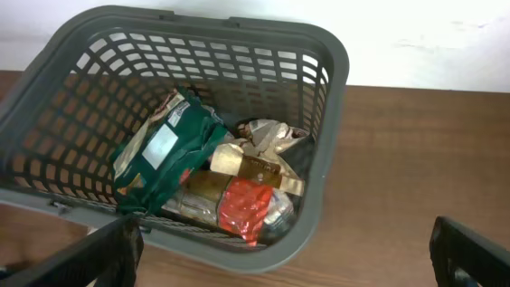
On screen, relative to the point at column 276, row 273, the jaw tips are higher.
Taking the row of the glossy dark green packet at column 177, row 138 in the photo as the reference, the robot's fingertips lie below it.
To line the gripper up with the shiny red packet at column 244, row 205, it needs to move 6.6 centimeters left.
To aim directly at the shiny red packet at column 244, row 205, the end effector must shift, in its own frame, down.
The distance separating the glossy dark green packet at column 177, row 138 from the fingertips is 38.6 centimeters.
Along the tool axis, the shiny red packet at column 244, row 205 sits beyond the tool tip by 28.4 centimeters.
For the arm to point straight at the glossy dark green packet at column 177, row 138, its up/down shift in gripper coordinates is 13.3 centimeters down.
